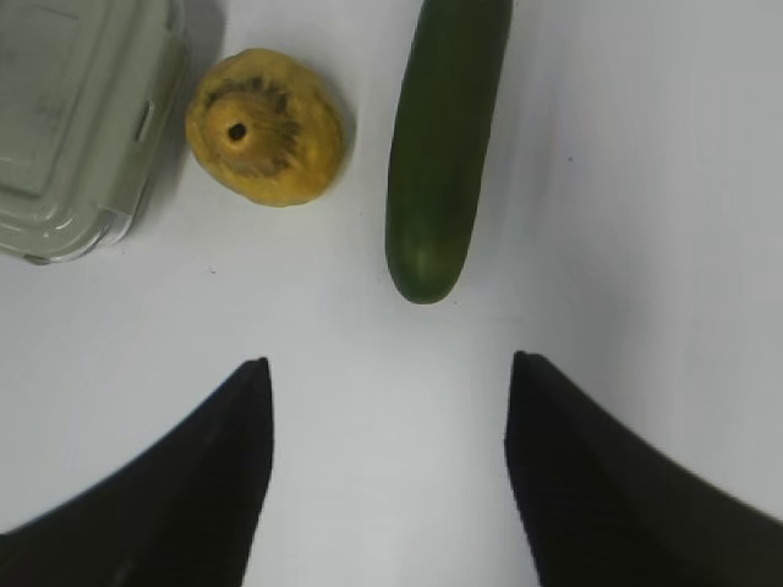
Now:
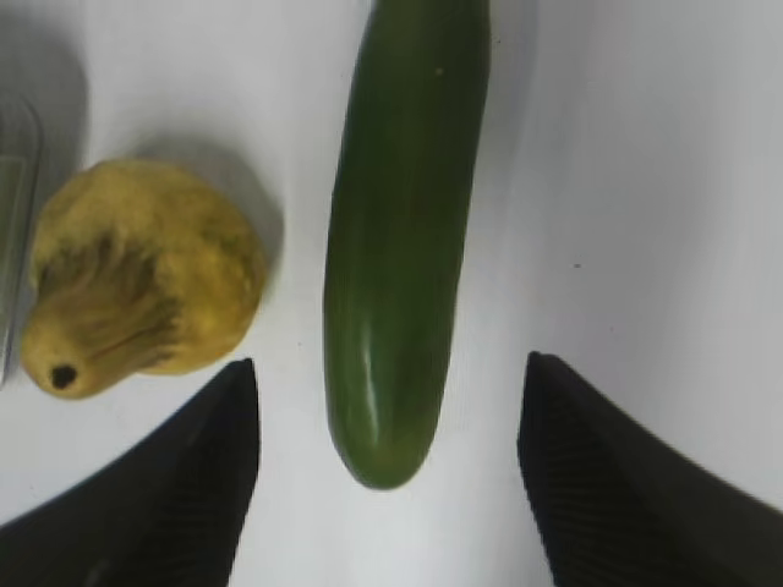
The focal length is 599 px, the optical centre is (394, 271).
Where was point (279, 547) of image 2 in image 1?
[327, 378]
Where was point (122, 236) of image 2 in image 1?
[267, 79]
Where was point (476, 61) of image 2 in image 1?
[507, 5]
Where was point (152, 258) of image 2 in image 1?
[286, 95]
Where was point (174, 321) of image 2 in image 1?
[295, 138]
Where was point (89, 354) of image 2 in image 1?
[254, 121]
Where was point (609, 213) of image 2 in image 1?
[593, 126]
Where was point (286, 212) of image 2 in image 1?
[360, 116]
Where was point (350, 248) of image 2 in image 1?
[416, 110]
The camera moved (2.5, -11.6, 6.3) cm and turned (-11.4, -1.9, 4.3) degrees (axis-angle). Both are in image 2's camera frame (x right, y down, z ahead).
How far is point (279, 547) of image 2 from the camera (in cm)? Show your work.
Match in image 1: (327, 378)
Lens distortion: small
Without the rotation = (327, 378) rotated by (11.4, 1.9, -4.3) degrees = (352, 262)
Disparity in y = 262 - 547 = -285 px
Pixels from centre = 262 - 271 = -9 px
Depth = (focal length * move down - pixels from centre * move ahead) / disparity = (599 * (-11.6) - (-9) * 6.3) / (-285) = (-6948.4 - (-56.7)) / (-285) = -6891.7 / (-285) = 24.2 cm
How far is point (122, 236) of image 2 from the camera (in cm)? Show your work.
Match in image 1: (267, 79)
Lens distortion: small
Without the rotation = (267, 79) rotated by (11.4, 1.9, -4.3) degrees = (258, -51)
Disparity in y = -51 - 236 = -287 px
Pixels from centre = -51 - 271 = -322 px
Depth = (focal length * move down - pixels from centre * move ahead) / disparity = (599 * (-11.6) - (-322) * 6.3) / (-287) = (-6948.4 - (-2028.6)) / (-287) = -4919.8 / (-287) = 17.1 cm
